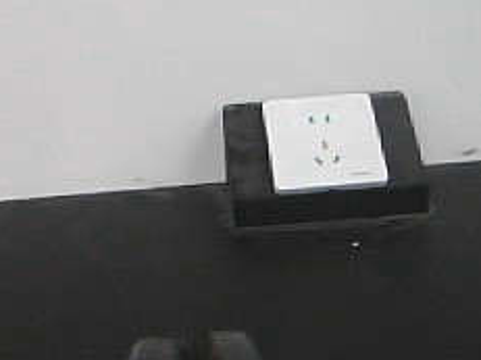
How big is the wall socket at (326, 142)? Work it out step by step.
True size ≈ 8.4 cm
Opposite edges: (270, 148), (380, 137)
Apparent size = √((380 − 270)² + (148 − 137)²) = 111 px
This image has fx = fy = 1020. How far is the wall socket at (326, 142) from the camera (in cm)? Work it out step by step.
Distance from the camera = focal length × true size / apparent size = 1020 × 8.4 / 111 = 77.2 cm
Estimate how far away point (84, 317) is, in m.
0.66
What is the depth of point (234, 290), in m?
0.67
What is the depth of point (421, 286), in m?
0.66
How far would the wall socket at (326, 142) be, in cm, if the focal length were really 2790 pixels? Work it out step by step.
Distance from the camera = focal length × true size / apparent size = 2790 × 8.4 / 111 = 211.1 cm
